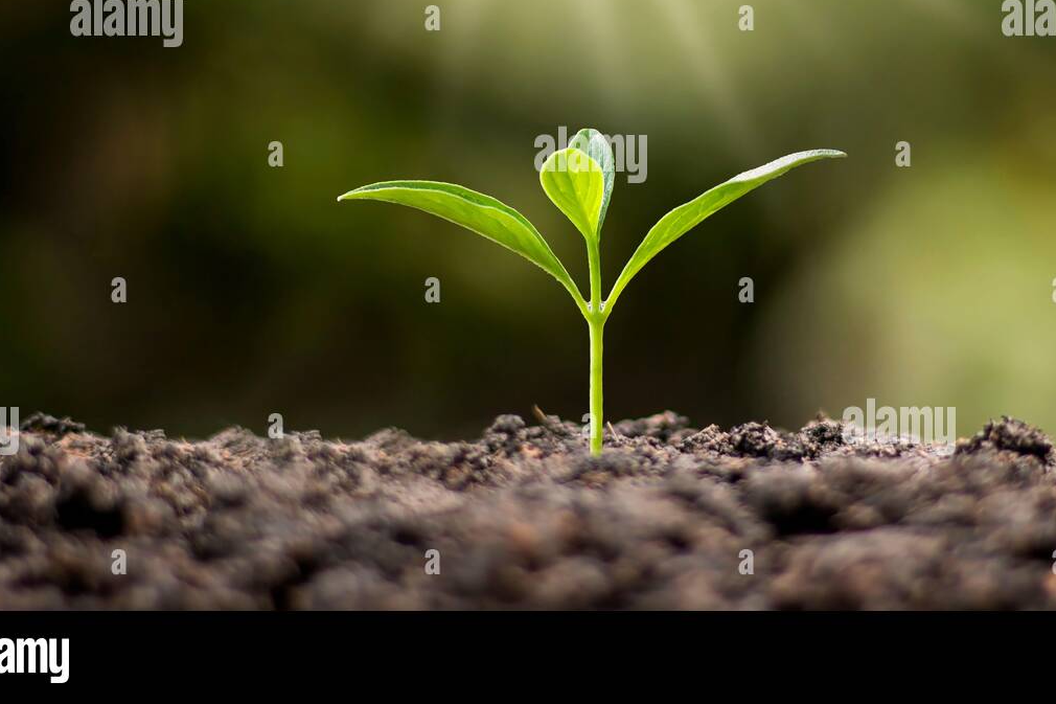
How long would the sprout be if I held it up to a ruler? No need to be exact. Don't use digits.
six centimetres

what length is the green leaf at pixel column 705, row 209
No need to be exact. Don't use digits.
four centimetres

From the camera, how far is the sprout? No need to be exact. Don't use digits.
twenty centimetres

